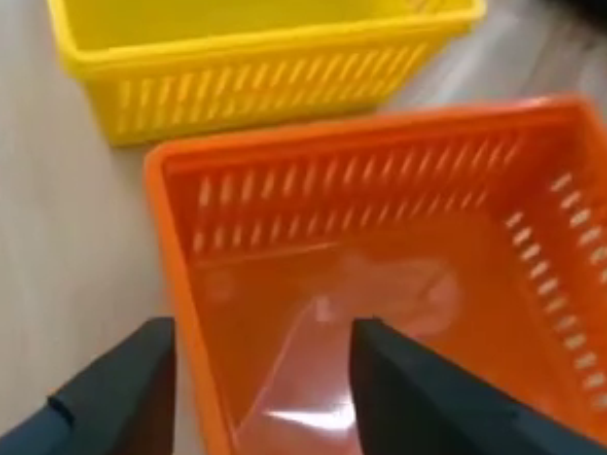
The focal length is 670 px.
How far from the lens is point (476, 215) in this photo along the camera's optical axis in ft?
0.97

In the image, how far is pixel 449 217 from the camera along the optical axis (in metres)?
0.29

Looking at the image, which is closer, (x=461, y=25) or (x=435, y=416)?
(x=435, y=416)

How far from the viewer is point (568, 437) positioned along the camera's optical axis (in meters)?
0.07

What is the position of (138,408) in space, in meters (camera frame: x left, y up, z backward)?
(0.018, -0.020, -0.071)

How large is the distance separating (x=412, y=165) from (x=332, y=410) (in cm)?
9.2

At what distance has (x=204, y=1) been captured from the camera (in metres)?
0.31

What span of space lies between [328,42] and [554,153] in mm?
96

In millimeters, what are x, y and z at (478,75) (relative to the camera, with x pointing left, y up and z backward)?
(-140, 124, -571)

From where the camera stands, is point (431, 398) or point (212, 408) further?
point (212, 408)

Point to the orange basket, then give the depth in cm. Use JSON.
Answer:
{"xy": [455, 313], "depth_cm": 27.2}

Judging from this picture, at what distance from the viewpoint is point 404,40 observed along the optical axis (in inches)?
9.69

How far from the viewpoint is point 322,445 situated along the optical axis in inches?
9.08

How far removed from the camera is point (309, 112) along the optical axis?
0.28m

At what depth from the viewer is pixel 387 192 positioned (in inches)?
10.26

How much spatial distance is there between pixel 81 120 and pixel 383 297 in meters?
0.14

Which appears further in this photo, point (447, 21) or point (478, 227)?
point (478, 227)

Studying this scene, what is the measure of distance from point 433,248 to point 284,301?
7.0 cm
